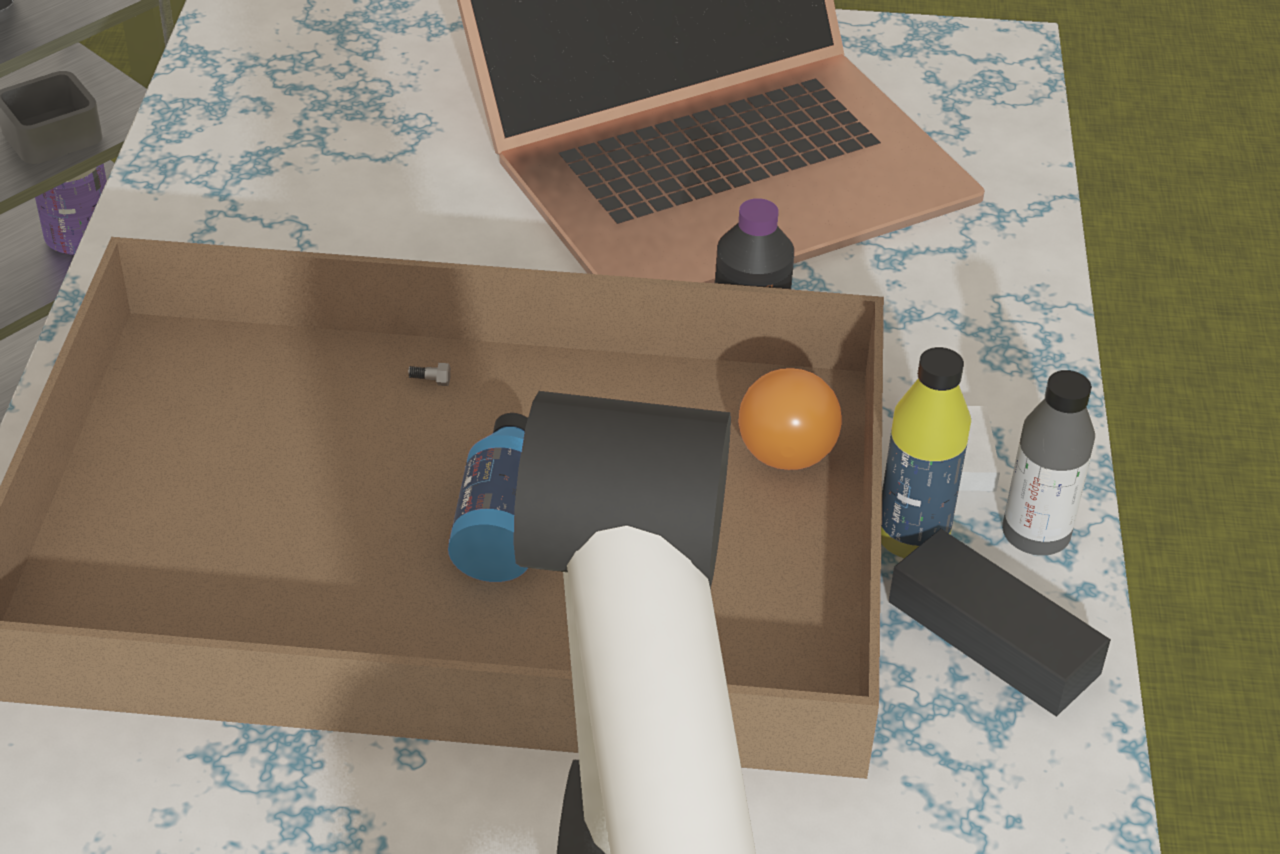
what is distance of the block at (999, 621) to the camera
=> approximately 1.40 meters
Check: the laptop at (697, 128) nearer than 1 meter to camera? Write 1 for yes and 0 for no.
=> 0
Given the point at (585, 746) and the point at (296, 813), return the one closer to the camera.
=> the point at (585, 746)
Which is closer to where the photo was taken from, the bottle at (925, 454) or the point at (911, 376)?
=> the bottle at (925, 454)
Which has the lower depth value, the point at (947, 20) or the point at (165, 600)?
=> the point at (165, 600)
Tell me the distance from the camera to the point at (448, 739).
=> approximately 1.36 meters
